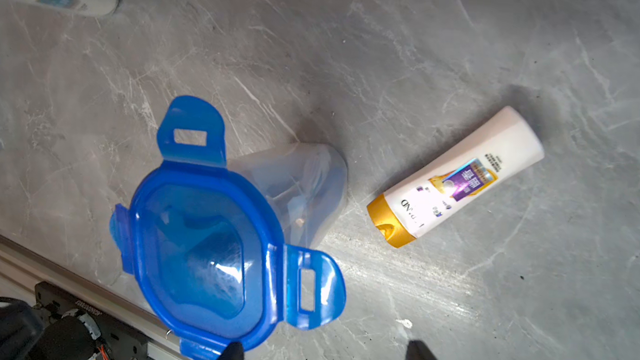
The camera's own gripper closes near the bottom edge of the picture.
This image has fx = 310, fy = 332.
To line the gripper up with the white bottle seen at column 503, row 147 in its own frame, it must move 1.7cm up.
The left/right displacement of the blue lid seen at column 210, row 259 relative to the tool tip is 5.1cm left.
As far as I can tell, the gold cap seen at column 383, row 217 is 23.7cm from the camera.
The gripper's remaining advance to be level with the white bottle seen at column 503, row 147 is 12.2cm.
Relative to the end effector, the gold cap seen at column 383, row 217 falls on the right.
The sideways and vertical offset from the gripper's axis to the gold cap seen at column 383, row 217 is 4.2cm right and 4.1cm down.
